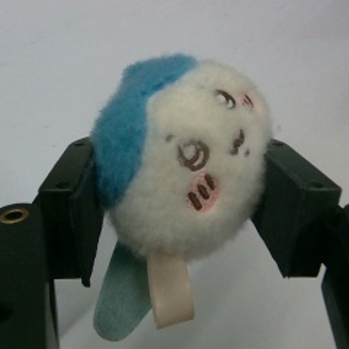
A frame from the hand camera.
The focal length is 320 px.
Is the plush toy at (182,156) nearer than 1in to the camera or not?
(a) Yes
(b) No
(b)
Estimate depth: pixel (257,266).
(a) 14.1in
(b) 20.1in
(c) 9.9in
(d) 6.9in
(d)
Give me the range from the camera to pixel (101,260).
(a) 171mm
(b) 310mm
(a)
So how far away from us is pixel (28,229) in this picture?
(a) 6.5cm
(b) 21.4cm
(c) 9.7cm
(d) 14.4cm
(a)
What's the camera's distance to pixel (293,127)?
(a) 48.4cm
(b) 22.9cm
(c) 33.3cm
(b)
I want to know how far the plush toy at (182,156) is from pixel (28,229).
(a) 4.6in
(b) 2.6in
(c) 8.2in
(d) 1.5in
(d)
